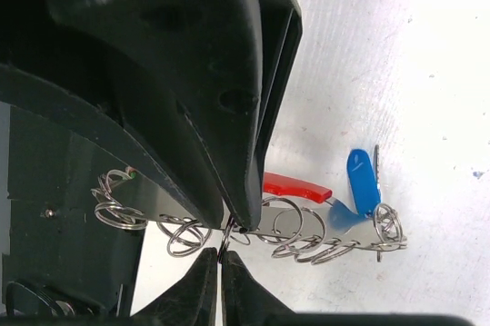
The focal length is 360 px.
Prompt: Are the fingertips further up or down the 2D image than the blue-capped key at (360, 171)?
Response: Down.

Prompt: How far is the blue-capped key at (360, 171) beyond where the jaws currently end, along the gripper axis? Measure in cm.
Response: 9.9 centimetres.

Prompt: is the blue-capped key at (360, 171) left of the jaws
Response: No.

